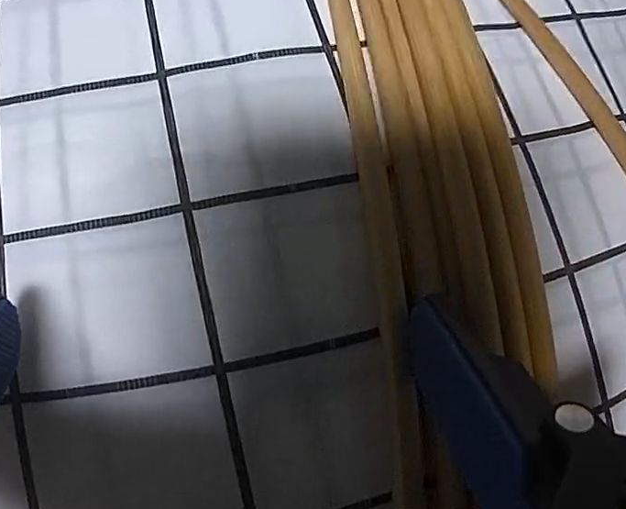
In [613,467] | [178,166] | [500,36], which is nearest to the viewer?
[613,467]

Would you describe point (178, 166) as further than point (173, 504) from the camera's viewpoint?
Yes

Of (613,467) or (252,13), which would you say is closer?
(613,467)

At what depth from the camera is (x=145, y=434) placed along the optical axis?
11.6 centimetres

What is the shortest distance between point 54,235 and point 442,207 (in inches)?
3.73

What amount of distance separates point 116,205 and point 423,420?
0.291 ft

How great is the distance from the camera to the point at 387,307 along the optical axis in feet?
0.433

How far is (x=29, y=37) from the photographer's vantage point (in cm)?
13.5

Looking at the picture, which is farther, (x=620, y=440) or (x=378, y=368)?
(x=378, y=368)

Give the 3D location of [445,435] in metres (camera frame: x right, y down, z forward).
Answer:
(0.026, 0.035, 0.101)

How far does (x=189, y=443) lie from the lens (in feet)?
0.384

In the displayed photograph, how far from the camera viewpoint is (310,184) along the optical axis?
13.8cm

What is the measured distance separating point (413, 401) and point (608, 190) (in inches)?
3.40

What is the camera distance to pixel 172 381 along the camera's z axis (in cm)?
12.0

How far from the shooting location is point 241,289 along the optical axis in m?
0.128

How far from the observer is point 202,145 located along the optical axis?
5.34 inches

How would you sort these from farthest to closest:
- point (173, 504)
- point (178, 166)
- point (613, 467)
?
1. point (178, 166)
2. point (173, 504)
3. point (613, 467)

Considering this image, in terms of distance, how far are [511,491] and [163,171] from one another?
0.104m

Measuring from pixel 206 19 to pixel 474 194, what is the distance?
8.8 centimetres

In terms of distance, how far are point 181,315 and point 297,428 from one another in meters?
0.037

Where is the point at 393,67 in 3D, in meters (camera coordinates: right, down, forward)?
(0.023, -0.050, 0.147)

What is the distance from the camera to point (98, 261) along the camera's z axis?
0.124 meters

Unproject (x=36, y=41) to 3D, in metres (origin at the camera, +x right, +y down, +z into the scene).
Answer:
(-0.077, -0.058, 0.135)
